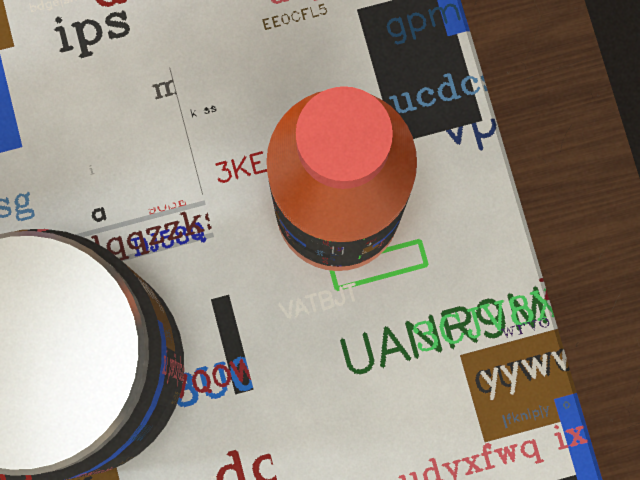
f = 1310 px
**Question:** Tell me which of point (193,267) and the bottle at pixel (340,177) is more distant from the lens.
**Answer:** Point (193,267)

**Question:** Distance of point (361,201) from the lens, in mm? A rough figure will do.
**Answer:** 429 mm

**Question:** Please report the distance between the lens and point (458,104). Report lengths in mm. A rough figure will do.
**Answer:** 551 mm

